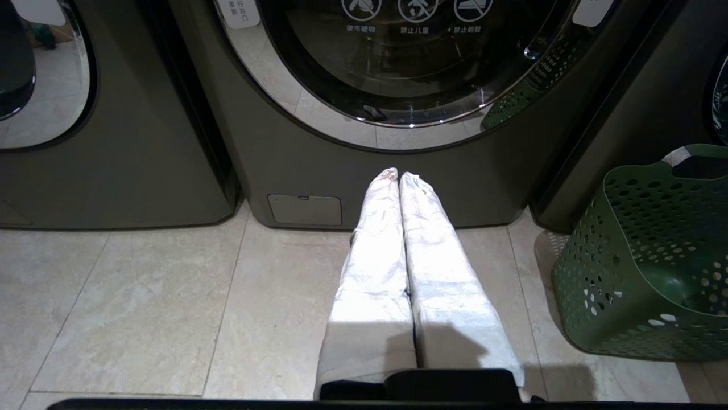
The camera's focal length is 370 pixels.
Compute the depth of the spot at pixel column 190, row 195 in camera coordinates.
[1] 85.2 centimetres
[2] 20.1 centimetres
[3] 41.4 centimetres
1
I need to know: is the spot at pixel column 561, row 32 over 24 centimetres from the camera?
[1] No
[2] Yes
2
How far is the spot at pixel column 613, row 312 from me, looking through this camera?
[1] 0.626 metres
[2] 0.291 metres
1
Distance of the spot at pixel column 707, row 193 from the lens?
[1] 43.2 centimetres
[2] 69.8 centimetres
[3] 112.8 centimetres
2
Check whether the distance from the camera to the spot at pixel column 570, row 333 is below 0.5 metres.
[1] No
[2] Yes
1
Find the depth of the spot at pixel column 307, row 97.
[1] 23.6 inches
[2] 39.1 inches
1
